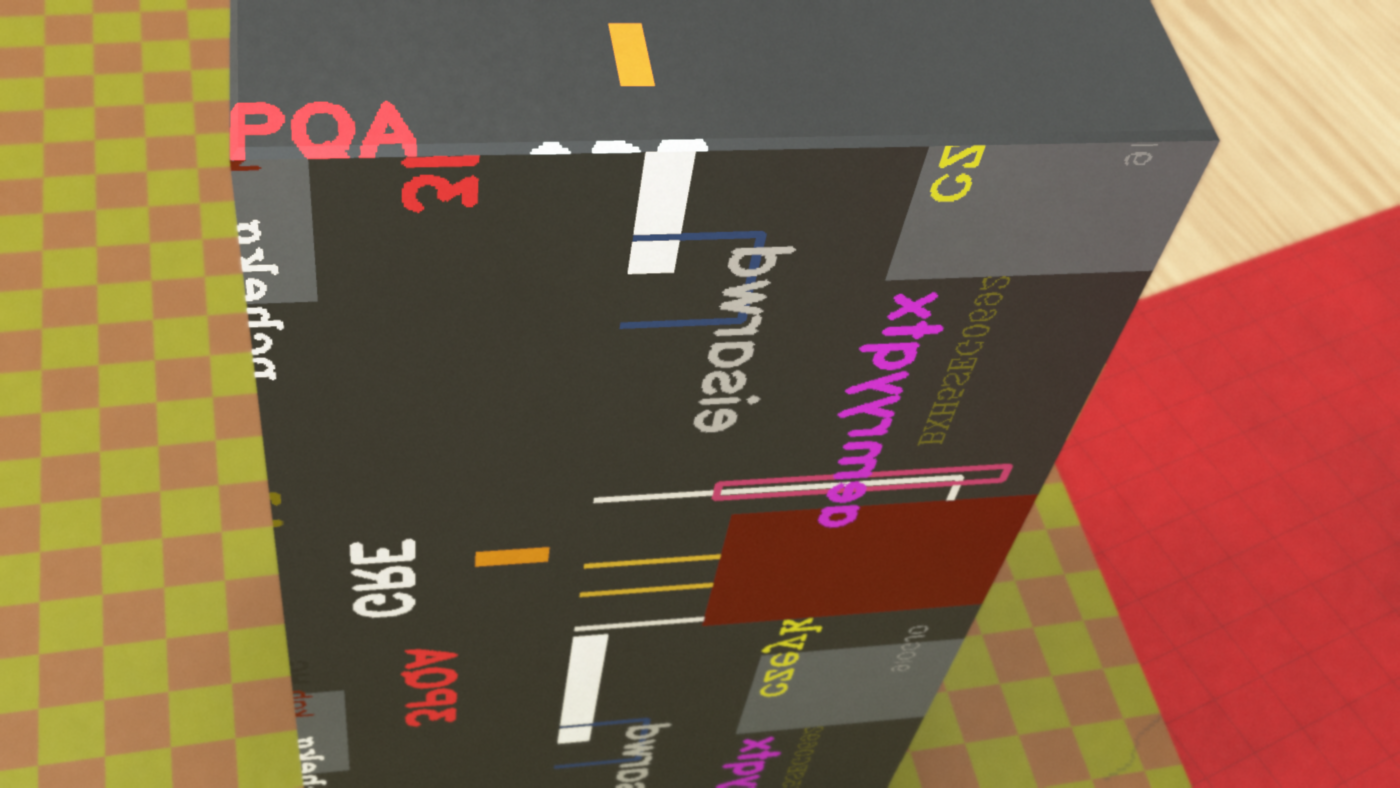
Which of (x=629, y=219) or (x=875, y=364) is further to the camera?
(x=875, y=364)

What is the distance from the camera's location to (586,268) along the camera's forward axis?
170 millimetres

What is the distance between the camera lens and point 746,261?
0.568 ft

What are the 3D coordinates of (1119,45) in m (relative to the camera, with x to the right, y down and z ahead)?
(0.044, -0.037, 0.177)

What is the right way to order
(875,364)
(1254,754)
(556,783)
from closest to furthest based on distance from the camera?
1. (875,364)
2. (556,783)
3. (1254,754)

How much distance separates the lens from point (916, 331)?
0.19 m

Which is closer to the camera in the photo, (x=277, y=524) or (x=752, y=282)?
(x=752, y=282)

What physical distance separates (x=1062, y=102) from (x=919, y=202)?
1.8cm

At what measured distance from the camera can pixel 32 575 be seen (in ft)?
1.01

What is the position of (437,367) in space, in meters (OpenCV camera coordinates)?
(-0.028, -0.003, 0.179)

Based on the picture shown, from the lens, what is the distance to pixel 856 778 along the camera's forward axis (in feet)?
0.93

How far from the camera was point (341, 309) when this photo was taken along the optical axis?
0.17 m

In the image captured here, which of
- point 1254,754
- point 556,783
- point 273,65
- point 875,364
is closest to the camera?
point 273,65

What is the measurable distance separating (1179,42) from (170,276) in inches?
54.69

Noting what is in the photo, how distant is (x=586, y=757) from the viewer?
260 mm

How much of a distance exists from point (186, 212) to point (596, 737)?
0.17 metres

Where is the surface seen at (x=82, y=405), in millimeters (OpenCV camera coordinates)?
(-122, 2, 332)

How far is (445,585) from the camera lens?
0.701ft

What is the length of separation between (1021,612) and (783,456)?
0.472 ft

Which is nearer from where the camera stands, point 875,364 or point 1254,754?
point 875,364

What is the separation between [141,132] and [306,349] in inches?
9.07

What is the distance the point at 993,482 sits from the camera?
21.6 centimetres
